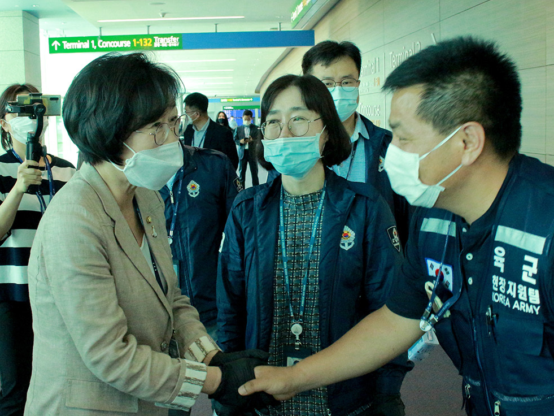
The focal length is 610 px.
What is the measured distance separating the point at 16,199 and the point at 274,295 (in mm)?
1209

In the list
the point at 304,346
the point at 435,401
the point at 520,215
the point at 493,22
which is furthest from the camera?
the point at 493,22

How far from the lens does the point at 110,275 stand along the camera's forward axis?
135 centimetres

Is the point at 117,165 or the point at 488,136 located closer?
the point at 488,136

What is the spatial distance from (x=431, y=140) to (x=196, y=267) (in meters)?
1.56

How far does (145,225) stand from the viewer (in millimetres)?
1626

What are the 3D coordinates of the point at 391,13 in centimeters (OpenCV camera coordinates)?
(140, -238, 742)

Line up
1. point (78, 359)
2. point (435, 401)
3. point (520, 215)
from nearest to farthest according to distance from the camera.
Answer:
1. point (520, 215)
2. point (78, 359)
3. point (435, 401)

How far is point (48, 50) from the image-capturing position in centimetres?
1296

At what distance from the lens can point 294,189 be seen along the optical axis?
1888 millimetres

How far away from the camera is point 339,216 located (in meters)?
1.77

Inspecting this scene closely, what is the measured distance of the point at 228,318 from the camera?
6.31 feet

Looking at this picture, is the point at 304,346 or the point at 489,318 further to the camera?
the point at 304,346

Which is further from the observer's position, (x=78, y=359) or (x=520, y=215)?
(x=78, y=359)

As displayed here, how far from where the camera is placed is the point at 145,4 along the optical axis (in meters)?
12.4

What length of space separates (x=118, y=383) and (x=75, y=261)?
0.28 m

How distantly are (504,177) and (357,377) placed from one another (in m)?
0.76

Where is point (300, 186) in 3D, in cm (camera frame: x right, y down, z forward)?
(7, -7, 188)

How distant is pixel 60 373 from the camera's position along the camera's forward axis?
4.49 feet

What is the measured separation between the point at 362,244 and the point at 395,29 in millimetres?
6064

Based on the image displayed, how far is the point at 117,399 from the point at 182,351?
0.34m

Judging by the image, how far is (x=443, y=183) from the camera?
1.30m

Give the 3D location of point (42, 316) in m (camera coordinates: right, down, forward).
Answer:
(-0.53, 0.24, 1.38)
